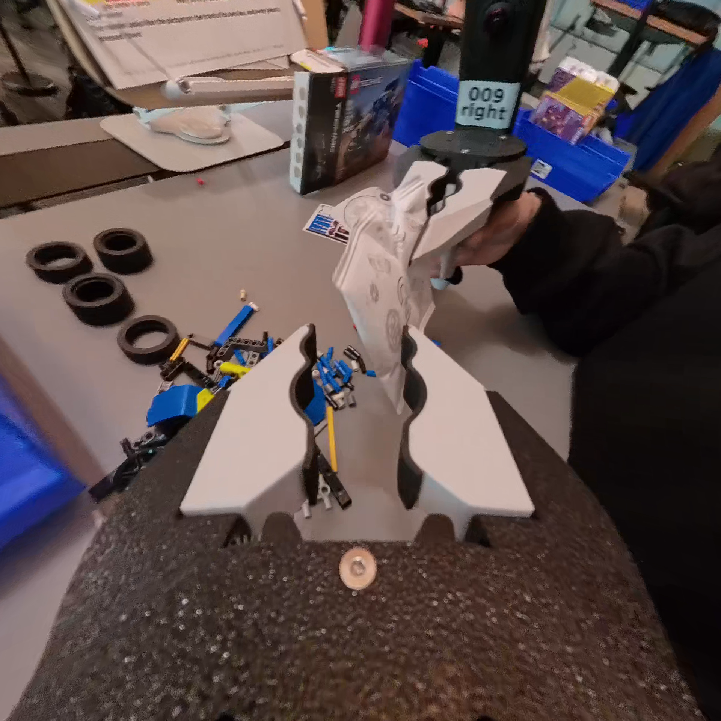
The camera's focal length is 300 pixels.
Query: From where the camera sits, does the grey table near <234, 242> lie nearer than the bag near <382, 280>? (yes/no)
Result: No
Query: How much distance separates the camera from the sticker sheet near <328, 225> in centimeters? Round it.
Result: 42 centimetres
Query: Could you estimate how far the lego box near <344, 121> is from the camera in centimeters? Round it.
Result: 42 centimetres
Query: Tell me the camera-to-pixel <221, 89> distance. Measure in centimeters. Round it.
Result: 35 centimetres
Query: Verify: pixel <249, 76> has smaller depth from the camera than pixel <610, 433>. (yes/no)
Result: No
